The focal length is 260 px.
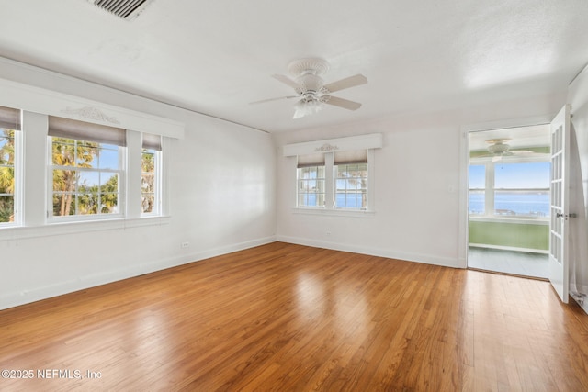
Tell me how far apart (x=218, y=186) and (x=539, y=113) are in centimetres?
529

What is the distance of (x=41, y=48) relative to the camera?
8.31ft

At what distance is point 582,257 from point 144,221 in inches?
226

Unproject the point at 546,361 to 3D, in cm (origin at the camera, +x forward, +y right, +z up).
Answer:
(193, 189, -124)

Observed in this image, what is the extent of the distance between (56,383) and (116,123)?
9.89ft

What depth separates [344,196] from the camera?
5512 millimetres

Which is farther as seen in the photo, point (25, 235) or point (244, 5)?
point (25, 235)

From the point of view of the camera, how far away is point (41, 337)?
220 cm

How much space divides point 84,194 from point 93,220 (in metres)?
0.37

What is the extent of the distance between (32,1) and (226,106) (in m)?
2.53

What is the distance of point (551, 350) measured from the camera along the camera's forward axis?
2.06 meters

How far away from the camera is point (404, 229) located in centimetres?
473

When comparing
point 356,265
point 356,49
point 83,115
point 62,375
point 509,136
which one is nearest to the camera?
point 62,375

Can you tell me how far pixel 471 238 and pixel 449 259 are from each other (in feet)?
8.70

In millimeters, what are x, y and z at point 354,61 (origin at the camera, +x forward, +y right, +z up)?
(2736, 640, 1436)

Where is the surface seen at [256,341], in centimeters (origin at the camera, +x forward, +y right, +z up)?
(217, -31, -122)

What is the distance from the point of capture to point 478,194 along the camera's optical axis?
6430mm

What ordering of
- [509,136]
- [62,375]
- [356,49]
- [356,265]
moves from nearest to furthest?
[62,375] → [356,49] → [356,265] → [509,136]

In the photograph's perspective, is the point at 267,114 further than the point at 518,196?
No

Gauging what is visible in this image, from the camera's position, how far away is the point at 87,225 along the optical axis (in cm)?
334

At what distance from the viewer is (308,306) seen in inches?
111

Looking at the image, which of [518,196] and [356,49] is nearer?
[356,49]

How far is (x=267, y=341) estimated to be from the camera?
85.2 inches
